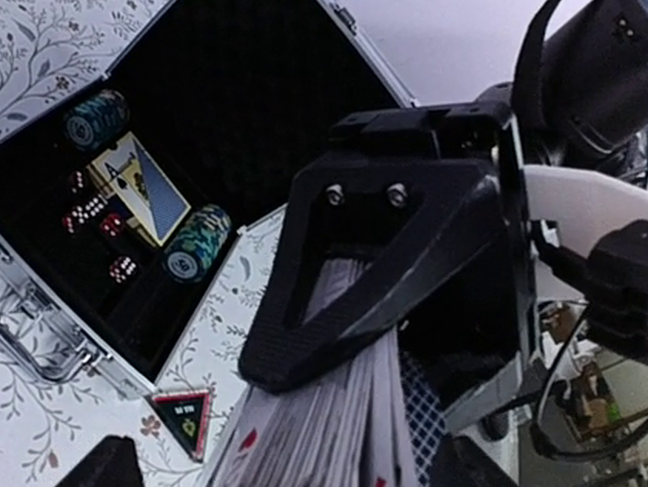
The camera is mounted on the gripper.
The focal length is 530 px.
- Depth estimate for the surface at (x=642, y=51), please. Use centimetres. Just the number.
= 16.1
- Depth estimate for the surface at (x=131, y=171), please. Use centimetres. Just the number.
= 41.9
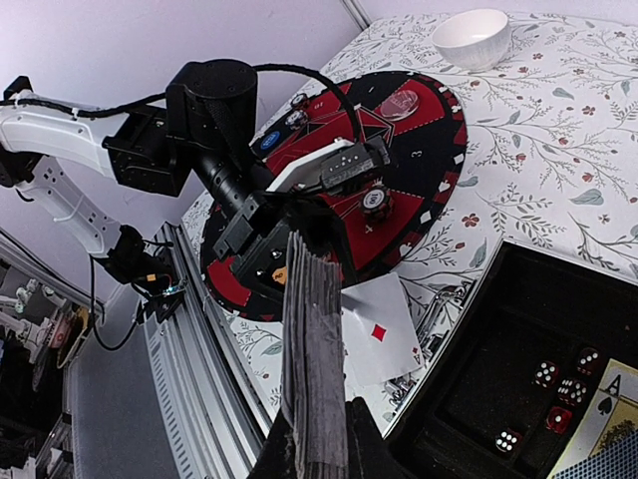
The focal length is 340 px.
- Depth estimate for the surface at (x=282, y=31), please. Use centimetres. Just the number.
= 71.5
- Depth estimate for the surface at (x=160, y=190), please. Use centimetres. Just the number.
= 29.3
